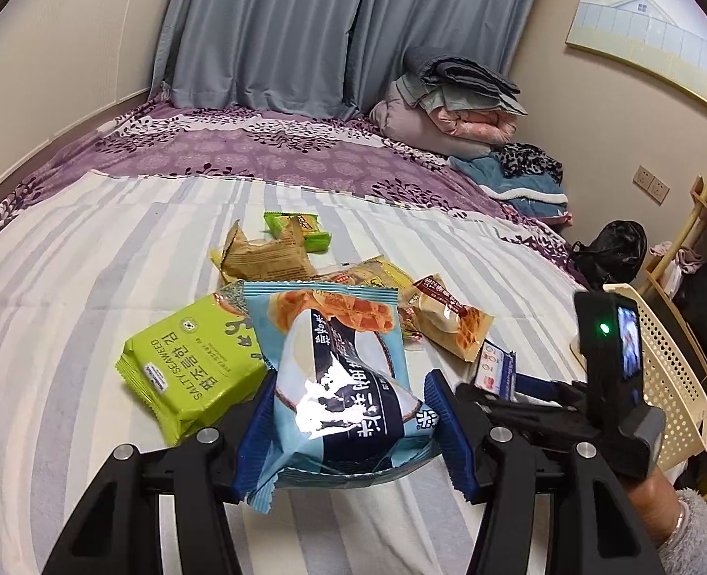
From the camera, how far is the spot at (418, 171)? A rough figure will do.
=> About 107 centimetres.
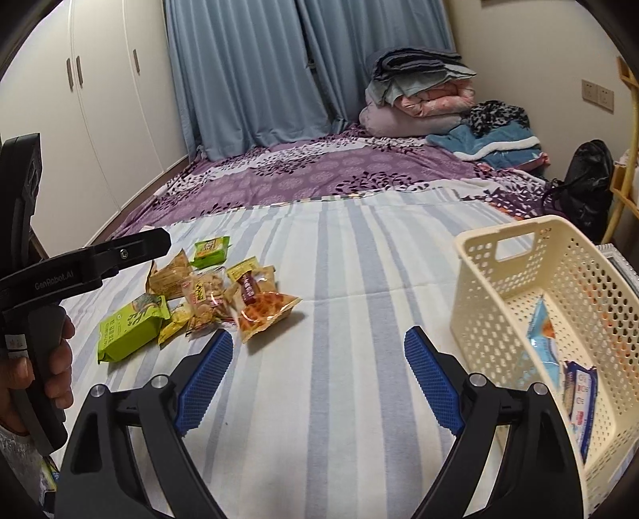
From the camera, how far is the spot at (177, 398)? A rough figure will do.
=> About 6 centimetres.
